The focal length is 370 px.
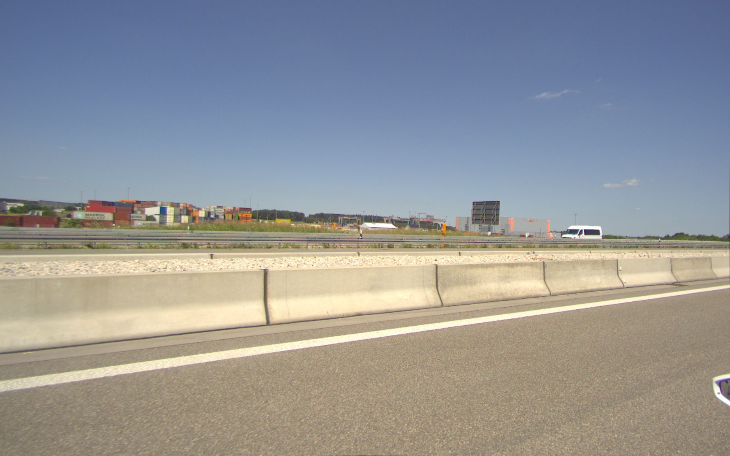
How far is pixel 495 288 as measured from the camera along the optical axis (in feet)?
27.8

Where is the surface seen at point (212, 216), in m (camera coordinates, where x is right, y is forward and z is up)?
(-15.93, 38.43, 1.44)

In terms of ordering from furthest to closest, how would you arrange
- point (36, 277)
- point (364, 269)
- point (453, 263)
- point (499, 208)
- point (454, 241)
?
point (499, 208) → point (454, 241) → point (453, 263) → point (364, 269) → point (36, 277)

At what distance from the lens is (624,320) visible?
21.3 ft

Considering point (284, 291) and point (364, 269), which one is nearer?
point (284, 291)

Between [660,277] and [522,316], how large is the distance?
9105 millimetres

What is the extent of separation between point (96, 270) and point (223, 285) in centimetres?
177

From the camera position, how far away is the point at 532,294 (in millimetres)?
8844

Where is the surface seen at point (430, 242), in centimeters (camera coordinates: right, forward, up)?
(537, 3191, -95)

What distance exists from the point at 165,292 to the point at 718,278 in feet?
56.7

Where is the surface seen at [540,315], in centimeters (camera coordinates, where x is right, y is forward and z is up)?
(311, 675, -147)

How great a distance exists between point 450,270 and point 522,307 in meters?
1.54

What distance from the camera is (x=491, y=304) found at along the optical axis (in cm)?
758

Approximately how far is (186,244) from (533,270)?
67.5 feet

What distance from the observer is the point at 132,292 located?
16.4 ft

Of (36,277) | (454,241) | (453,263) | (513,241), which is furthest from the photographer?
(513,241)

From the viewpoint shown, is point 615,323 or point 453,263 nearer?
point 615,323

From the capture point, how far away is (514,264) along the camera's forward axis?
8919mm

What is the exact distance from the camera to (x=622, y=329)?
5.91m

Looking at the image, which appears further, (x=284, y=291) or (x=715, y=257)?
(x=715, y=257)

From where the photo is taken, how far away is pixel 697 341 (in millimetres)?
5269

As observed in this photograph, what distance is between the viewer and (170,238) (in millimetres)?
21490

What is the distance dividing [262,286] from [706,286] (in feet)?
41.8
